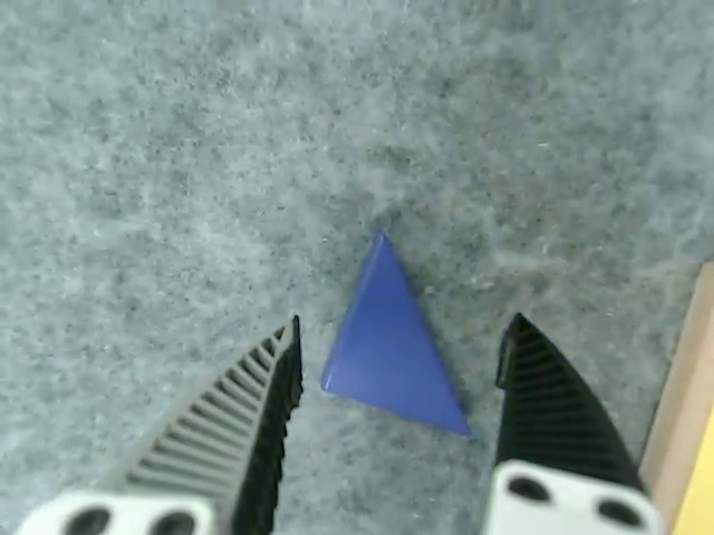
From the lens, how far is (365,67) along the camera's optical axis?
0.454ft

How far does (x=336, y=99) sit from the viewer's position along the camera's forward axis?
14.0cm

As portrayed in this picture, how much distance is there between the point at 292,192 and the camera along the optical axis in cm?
14.4

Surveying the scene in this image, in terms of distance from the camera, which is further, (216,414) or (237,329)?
(237,329)

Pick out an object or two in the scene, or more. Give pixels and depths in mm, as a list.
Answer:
- dark-blue triangle (385,348): 145 mm

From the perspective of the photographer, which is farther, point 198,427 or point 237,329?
point 237,329

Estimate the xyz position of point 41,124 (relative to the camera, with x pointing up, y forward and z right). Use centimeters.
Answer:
(3.9, 13.6, -8.5)

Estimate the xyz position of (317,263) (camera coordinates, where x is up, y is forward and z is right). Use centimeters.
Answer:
(0.1, 14.8, -1.1)

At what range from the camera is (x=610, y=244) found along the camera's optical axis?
0.152 m

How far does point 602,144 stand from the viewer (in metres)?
0.146

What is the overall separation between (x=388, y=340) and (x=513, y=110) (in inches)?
2.92

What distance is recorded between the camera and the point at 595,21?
0.140m

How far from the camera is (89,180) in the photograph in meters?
0.140

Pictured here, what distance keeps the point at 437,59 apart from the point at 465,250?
0.178 ft

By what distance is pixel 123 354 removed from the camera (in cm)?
15.0

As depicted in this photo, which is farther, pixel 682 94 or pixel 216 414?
pixel 682 94

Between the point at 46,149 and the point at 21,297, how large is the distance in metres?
0.043

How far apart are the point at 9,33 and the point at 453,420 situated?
0.535 ft
